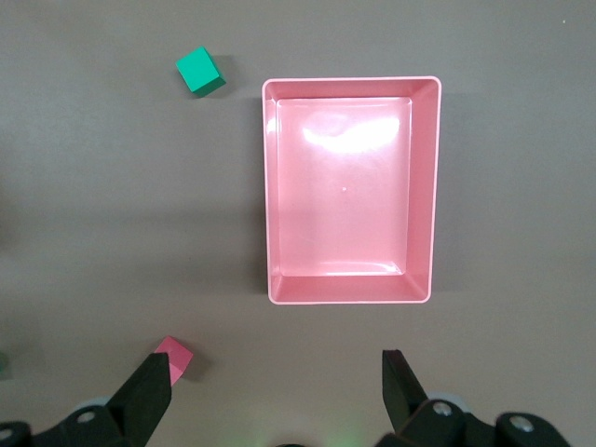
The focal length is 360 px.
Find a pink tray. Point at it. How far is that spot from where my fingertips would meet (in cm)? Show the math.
Where the fingertips would meet: pixel (276, 356), depth ≈ 16.4 cm
Pink tray: pixel (352, 143), depth ≈ 58.8 cm
Forward = object depth − fingertip depth = 58.8 − 16.4 = 42.4 cm
Right of the fingertips ≈ 9.6 cm
Down from the fingertips ≈ -19.2 cm
Straight-line distance = √(forward² + right² + down²) = √(42.4² + 9.6² + (-19.2)²) = 47.5 cm
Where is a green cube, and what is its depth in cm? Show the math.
Position in the image: (199, 72)
Edge pixels: (185, 82), (214, 64)
Span in the image = √((214 − 185)² + (82 − 64)²) = 34 px
Actual span ≈ 5.1 cm
Depth = focal length × actual span / span in the image = 360 × 5.1 / 34 = 54.0 cm
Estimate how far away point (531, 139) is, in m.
0.578
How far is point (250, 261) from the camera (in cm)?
63.2
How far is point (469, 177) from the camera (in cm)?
59.3
